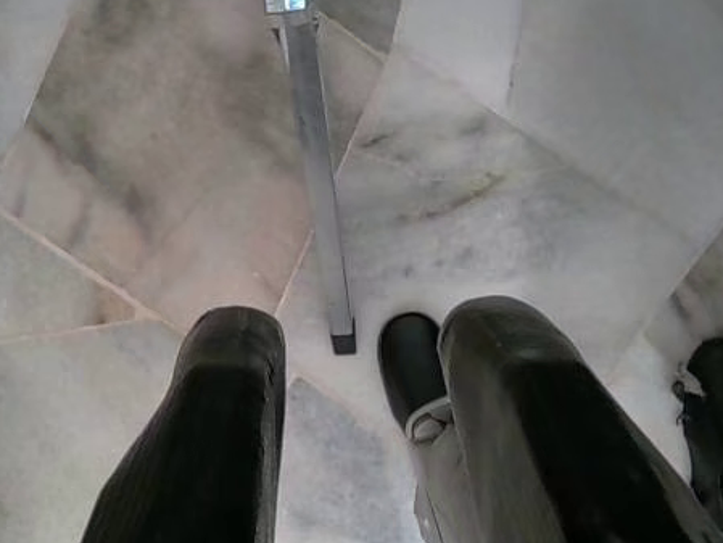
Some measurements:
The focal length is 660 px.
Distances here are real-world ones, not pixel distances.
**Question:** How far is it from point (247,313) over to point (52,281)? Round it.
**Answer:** about 62 centimeters

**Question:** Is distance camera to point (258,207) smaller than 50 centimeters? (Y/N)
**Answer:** N

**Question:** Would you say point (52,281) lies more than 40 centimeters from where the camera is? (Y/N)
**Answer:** Y

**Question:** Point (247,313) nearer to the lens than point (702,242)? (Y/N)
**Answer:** Y

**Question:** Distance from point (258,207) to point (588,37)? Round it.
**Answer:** about 36 centimeters

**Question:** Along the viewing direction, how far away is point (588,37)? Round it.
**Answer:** about 64 centimeters

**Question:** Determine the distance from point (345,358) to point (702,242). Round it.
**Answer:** about 36 centimeters

